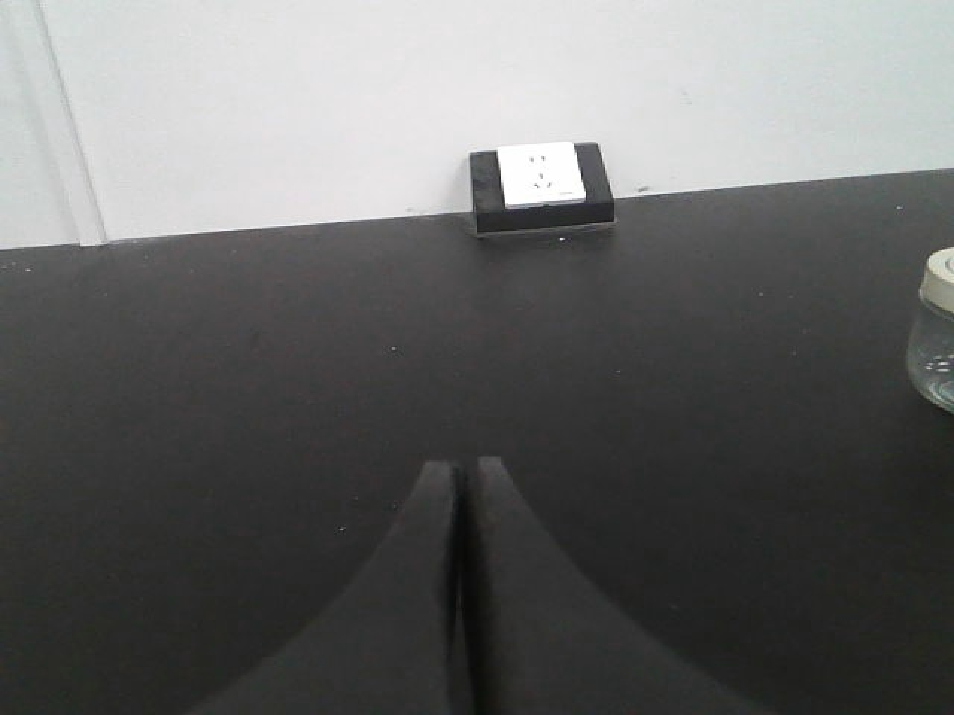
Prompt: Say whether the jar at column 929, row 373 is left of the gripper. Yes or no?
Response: no

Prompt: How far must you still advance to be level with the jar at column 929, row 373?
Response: about 0.269m

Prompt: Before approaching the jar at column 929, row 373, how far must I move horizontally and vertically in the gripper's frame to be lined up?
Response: right 0.266m and down 0.108m

